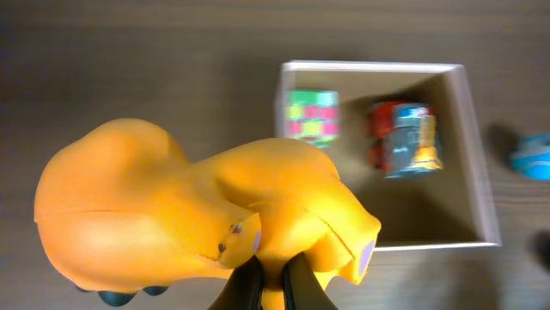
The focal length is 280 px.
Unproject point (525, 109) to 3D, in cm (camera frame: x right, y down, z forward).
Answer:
(37.7, -6.9, 41.7)

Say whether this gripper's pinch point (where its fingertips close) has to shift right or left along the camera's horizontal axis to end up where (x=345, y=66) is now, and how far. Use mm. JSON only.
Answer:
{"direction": "right", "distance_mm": 75}

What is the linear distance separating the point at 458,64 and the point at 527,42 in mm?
134

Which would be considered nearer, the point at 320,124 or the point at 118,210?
the point at 118,210

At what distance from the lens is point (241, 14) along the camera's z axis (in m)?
0.417

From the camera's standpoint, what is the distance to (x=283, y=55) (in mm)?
405

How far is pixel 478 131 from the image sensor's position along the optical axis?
0.401 meters

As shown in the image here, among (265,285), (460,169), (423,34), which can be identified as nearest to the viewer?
(265,285)

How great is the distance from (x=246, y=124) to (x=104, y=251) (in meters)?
0.297

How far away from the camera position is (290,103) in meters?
0.311

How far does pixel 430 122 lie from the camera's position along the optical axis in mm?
316

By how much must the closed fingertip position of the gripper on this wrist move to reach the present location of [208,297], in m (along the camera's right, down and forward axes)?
(-0.077, 0.128, 0.222)

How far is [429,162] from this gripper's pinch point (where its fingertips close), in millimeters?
271

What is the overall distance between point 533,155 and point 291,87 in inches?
12.47

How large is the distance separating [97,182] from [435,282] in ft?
1.273

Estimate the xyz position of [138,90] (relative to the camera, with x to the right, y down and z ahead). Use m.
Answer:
(-0.184, -0.087, 0.373)

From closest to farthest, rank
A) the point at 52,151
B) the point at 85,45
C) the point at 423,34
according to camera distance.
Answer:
the point at 52,151 → the point at 85,45 → the point at 423,34

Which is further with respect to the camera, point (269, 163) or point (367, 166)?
point (367, 166)

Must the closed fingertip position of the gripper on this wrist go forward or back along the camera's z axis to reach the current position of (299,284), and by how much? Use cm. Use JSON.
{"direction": "back", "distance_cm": 3.2}

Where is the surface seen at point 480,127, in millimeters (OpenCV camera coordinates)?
(299, -42, 403)

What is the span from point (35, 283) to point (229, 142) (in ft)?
0.872

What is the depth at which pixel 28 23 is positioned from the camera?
0.384m

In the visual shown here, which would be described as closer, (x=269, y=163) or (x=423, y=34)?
(x=269, y=163)

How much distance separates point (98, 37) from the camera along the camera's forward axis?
1.271 ft

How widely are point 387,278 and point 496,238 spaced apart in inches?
6.35

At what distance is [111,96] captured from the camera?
368mm

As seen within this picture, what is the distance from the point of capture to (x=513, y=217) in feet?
1.222
